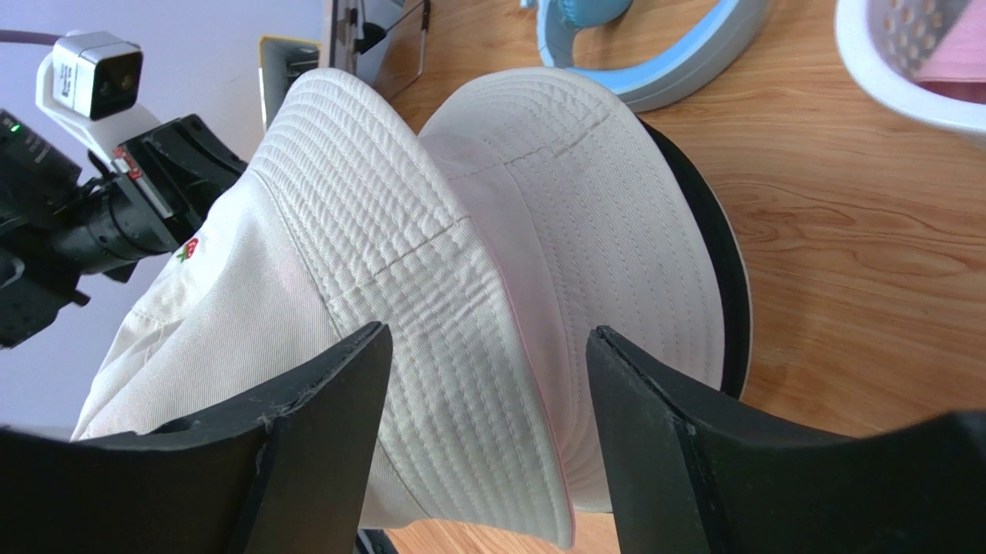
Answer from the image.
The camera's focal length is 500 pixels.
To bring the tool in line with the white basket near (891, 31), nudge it right.
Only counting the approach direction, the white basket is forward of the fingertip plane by 139 millimetres.
